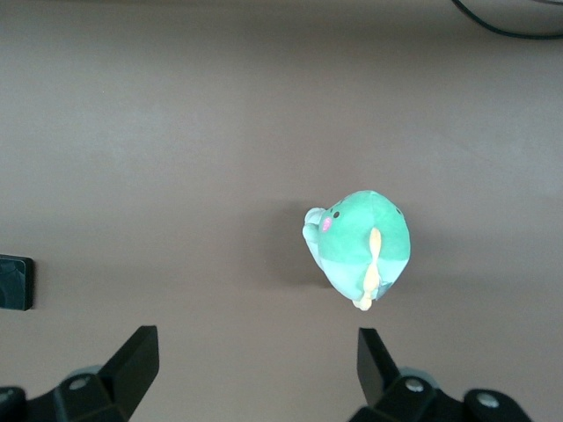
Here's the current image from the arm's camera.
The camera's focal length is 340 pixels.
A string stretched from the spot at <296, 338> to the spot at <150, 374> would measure 440 millimetres.
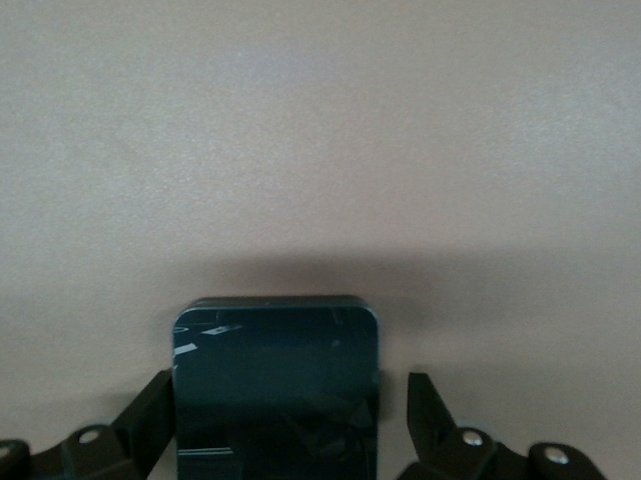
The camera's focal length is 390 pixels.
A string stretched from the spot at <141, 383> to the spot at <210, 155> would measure 92 millimetres.
